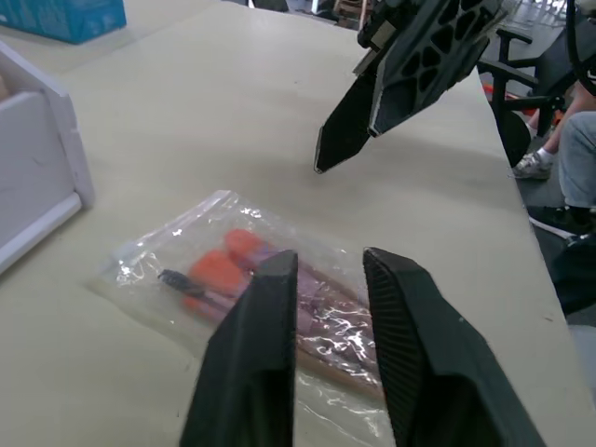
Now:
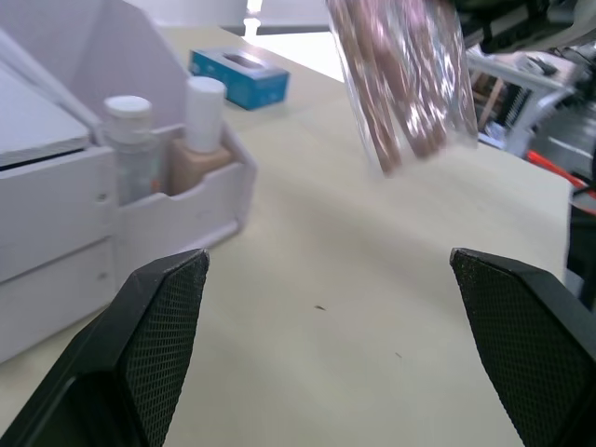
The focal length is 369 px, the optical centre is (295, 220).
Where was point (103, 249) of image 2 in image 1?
out of view
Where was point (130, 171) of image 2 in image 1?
out of view
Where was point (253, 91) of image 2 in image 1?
[71, 14]
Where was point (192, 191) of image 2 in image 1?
out of view
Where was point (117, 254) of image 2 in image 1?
out of view
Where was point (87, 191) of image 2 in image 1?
out of view
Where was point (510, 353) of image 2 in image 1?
on the gripper
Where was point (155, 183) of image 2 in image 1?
out of view
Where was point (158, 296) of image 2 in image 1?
on the gripper
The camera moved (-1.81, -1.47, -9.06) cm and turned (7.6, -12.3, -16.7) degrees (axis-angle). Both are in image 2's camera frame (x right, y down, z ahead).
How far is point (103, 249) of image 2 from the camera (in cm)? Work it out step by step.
In image 1: out of view, so can't triangulate
Estimated depth ≈ 19.6 cm
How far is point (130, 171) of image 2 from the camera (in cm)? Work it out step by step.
In image 1: out of view, so can't triangulate
Estimated depth ≈ 21.5 cm
